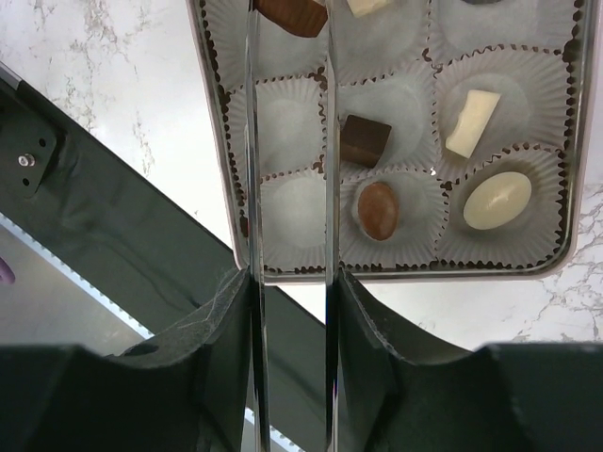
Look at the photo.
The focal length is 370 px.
### If I draw an arrow from the gripper to the white bar, does it point left or right?
right

### If the open tin seen at [405, 275] were pushed sideways toward the image's middle, would it go left or right?
left

